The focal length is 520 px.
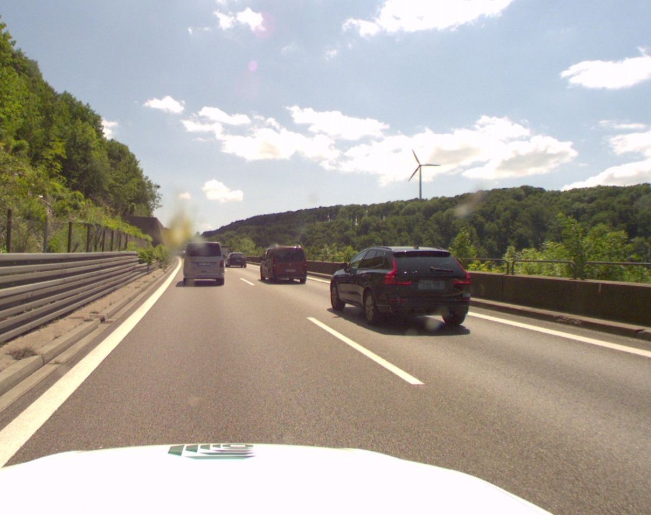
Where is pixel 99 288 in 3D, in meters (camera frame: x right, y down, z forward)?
(-6.40, 0.86, 13.74)

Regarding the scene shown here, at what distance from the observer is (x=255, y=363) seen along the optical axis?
7.14 m

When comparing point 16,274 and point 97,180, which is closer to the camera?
point 16,274

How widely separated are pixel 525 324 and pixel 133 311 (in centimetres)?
864

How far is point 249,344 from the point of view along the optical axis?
8571 millimetres

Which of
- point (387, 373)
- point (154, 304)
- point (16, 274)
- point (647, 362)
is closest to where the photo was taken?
point (387, 373)

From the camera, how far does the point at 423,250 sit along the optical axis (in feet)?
34.4

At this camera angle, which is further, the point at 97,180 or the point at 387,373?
the point at 97,180

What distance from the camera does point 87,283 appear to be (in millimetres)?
12489

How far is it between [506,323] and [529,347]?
2.89 meters

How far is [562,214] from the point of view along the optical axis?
20263 mm

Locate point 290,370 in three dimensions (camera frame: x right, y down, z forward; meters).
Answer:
(-0.51, 1.39, 6.67)

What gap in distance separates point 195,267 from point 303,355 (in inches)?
603

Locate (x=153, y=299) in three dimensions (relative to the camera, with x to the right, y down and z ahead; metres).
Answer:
(-5.51, 1.31, 15.86)

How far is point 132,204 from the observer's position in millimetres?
72552

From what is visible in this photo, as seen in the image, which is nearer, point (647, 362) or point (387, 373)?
point (387, 373)

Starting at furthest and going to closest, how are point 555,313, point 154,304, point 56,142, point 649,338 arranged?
point 56,142, point 154,304, point 555,313, point 649,338

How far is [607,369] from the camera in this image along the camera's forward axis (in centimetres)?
759

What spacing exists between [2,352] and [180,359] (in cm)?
246

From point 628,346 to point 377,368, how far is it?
178 inches

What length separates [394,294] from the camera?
10336mm

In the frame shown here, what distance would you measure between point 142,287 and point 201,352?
12839 millimetres

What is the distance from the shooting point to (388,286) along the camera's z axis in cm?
1038
